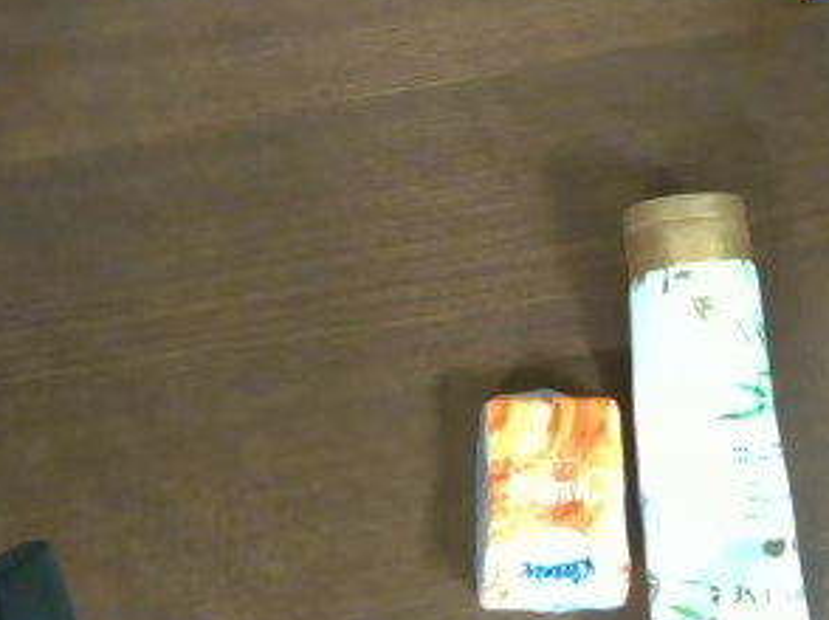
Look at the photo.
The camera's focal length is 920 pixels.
<question>Turned upside down by a half turn, would the image show the small orange packet @ (556, 562) in its right half?</question>
<answer>no</answer>
<question>After turning this image 90 degrees to the right, is the small orange packet @ (556, 562) in the top or bottom half?</question>
<answer>bottom</answer>
